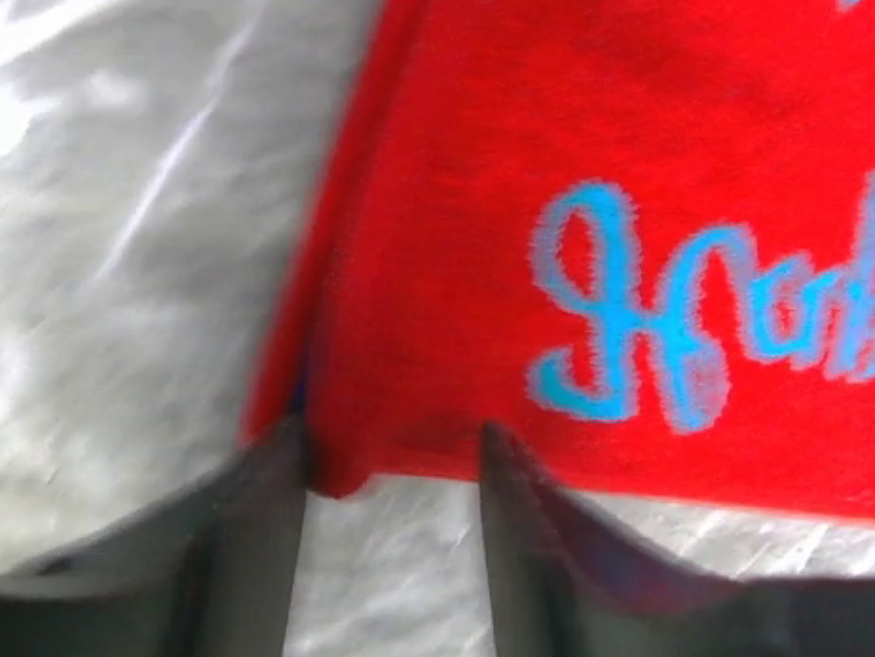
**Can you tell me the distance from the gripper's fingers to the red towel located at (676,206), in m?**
0.072 m

